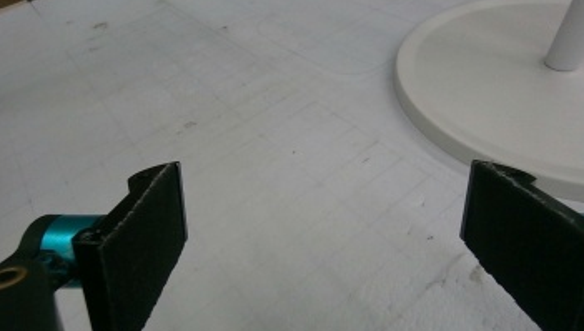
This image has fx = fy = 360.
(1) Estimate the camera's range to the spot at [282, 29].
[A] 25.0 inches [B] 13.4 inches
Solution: [B]
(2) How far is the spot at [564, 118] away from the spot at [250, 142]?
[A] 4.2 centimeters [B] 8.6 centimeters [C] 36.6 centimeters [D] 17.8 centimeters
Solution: [D]
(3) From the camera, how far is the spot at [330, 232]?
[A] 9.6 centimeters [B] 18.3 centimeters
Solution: [B]
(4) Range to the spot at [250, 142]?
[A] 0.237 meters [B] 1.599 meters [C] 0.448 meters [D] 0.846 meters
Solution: [A]
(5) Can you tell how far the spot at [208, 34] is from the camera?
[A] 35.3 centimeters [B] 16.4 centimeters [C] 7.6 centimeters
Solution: [A]
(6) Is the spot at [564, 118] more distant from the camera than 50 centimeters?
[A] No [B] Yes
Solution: [A]
